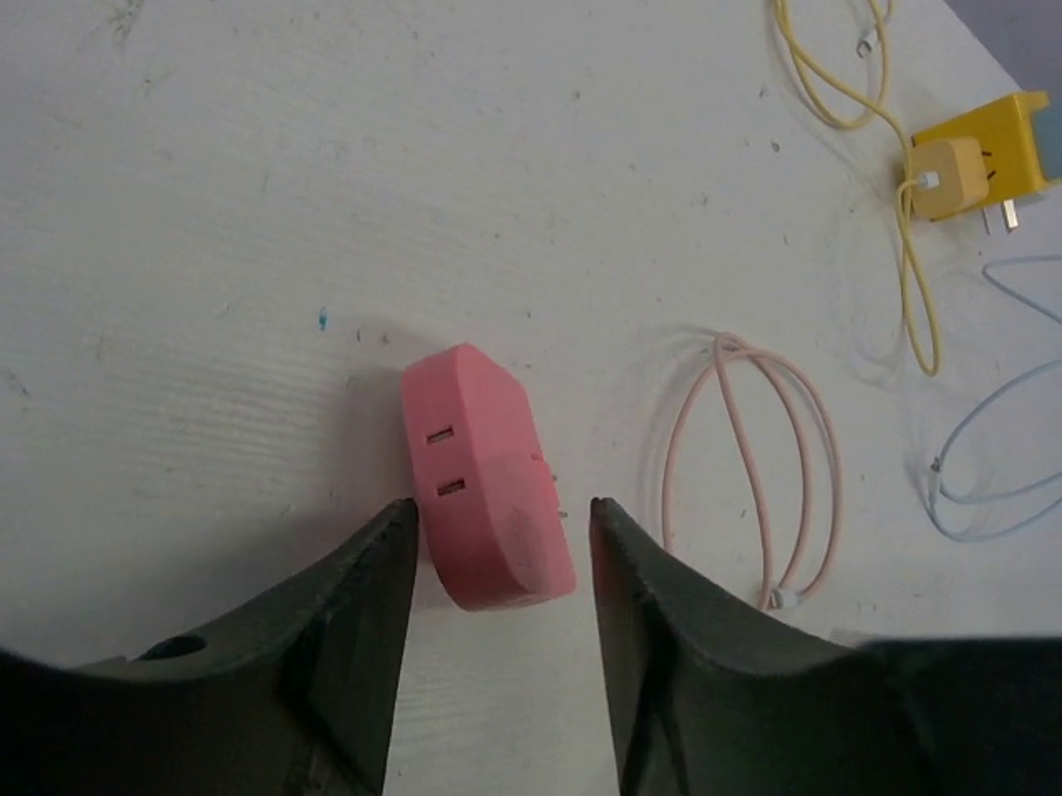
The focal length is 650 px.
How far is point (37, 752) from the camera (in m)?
0.038
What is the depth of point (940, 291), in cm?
41.3
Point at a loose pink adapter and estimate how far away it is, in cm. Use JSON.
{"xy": [485, 481], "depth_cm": 15.1}
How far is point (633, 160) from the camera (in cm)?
25.6
